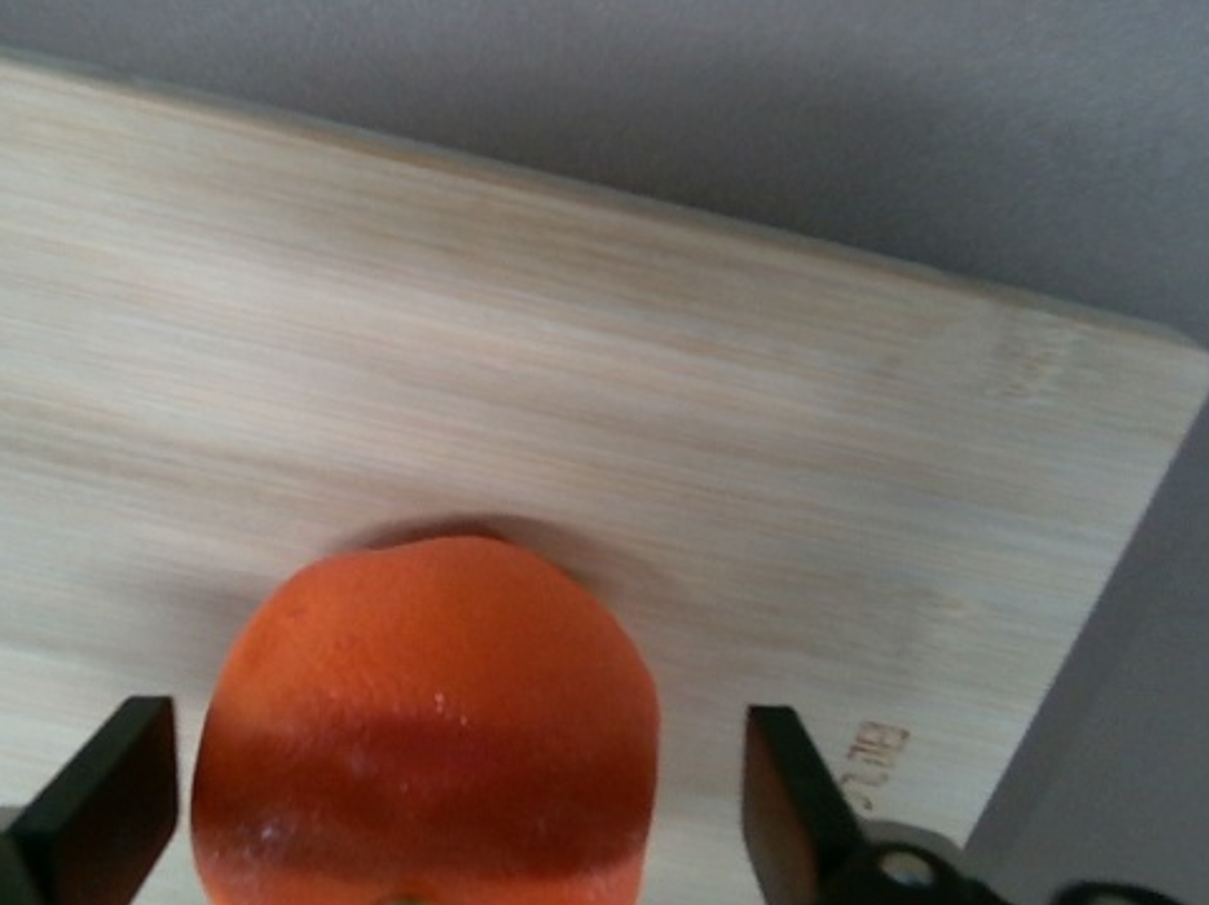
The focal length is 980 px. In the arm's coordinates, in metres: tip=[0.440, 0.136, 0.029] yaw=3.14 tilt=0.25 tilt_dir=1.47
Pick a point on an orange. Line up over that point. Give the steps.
Orange: pixel (423, 788)
Where the gripper would land: (461, 758)
Gap right in the picture ≈ -0.002 m
Gap up in the picture ≈ 0.021 m (measured in the arm's xy plane; from this camera angle, the point appears below the landing spot)
Picture right, in the arm's axes = (cos(yaw), sin(yaw)) = (cos(3.14), sin(3.14)) = (-1.000, 0.002)
Picture up, in the arm's axes = (-sin(yaw), cos(yaw)) = (-0.002, -1.000)
Move = gap right * picture right + gap up * picture up = -0.002 * (-1.000, 0.002) + 0.021 * (-0.002, -1.000) = (0.002, -0.021) m
New position = tip + move = (0.440, 0.136) + (0.002, -0.021) = (0.442, 0.115) m
Length of the move = sqrt(0.002^2 + (-0.021)^2) = 0.021 m
Lined up to begin with (within 0.02 m)? 0.021 >= 0.02, so no
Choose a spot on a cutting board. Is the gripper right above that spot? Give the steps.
Cutting board: pixel (81, 355)
Where the gripper would land: (461, 758)
Gap right in the picture ≈ -0.064 m
Gap up in the picture ≈ 0.065 m
Picture right, in the arm's axes = (cos(yaw), sin(yaw)) = (cos(3.14), sin(3.14)) = (-1.000, 0.002)
Picture up, in the arm's axes = (-sin(yaw), cos(yaw)) = (-0.002, -1.000)
Move = gap right * picture right + gap up * picture up = -0.064 * (-1.000, 0.002) + 0.065 * (-0.002, -1.000) = (0.064, -0.065) m
New position = tip + move = (0.440, 0.136) + (0.064, -0.065) = (0.504, 0.071) m
Length of the move = sqrt(0.064^2 + (-0.065)^2) = 0.091 m
Lined up (within 0.02 m)? 0.091 >= 0.02, so no
